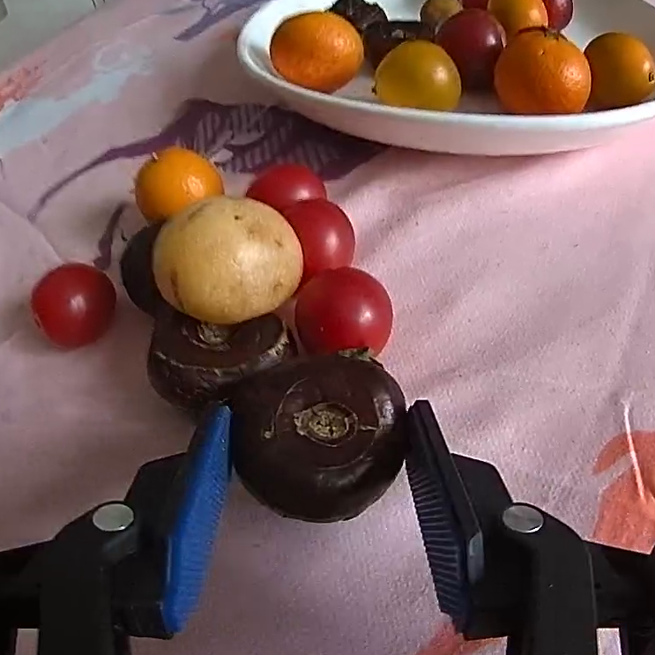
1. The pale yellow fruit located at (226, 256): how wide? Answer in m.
It's about 0.04 m across.
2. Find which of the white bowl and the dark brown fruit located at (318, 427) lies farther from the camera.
The white bowl is the farther one.
